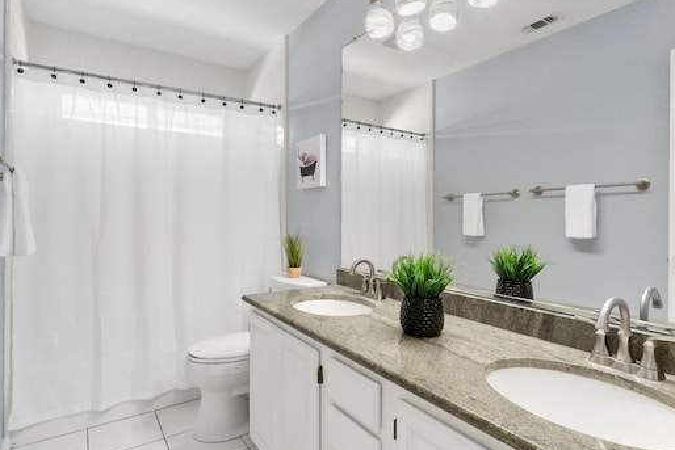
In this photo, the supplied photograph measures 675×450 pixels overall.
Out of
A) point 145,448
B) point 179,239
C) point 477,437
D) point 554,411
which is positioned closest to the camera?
point 477,437

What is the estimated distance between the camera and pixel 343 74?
2.18 m

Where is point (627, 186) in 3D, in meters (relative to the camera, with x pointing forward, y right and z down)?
(1.00, 0.78, -0.10)

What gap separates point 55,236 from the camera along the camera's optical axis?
2071 millimetres

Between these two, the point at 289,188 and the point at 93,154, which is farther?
the point at 289,188

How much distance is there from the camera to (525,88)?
123cm

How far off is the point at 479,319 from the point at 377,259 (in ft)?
2.26

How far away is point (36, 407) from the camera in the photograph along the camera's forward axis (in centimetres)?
205

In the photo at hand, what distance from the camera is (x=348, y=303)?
184cm

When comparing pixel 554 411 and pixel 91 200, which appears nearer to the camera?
pixel 554 411

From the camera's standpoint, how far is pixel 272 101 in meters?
2.88

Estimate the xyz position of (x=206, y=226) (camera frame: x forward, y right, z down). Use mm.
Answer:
(2488, -858, 8)

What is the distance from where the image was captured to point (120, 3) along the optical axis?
88.9 inches

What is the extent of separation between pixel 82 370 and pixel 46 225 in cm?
84

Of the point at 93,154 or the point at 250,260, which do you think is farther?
the point at 250,260

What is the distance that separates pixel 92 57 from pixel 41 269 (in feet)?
5.06

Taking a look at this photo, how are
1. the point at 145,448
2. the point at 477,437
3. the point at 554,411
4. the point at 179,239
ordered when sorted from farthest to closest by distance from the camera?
the point at 179,239 > the point at 145,448 > the point at 554,411 > the point at 477,437

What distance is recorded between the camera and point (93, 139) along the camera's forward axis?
218cm

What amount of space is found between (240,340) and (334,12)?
2037mm

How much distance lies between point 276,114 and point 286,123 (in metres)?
0.11

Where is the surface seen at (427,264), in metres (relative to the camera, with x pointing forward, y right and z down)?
(1.27, 0.30, 0.13)

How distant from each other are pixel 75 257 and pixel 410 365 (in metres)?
2.02

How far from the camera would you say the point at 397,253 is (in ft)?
5.91
